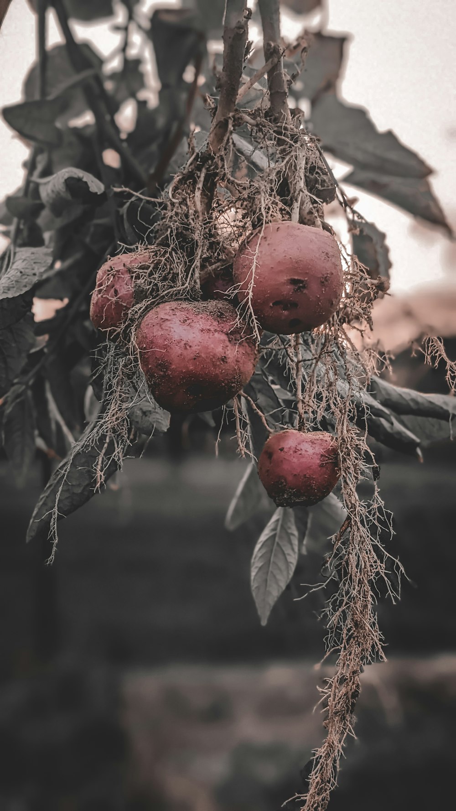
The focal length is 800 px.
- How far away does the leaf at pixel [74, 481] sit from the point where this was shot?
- Maybe 399 mm.
